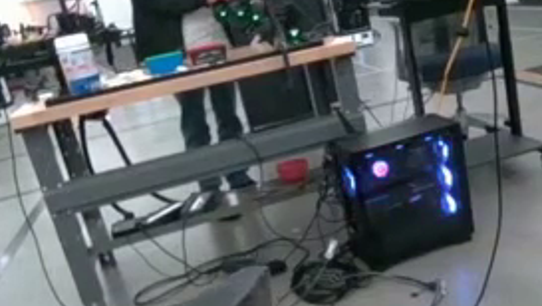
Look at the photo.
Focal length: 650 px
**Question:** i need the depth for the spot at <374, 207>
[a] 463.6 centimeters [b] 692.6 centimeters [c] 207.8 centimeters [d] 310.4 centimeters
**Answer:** c

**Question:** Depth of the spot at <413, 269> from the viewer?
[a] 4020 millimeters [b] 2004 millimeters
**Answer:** b

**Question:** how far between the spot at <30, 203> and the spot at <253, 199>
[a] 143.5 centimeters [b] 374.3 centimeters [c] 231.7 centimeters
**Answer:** a

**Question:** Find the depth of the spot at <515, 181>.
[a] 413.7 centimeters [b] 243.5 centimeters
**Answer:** b

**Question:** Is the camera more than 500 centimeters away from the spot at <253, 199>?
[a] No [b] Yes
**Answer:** a

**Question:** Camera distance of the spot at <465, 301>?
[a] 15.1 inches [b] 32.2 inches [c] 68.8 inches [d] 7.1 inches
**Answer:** c

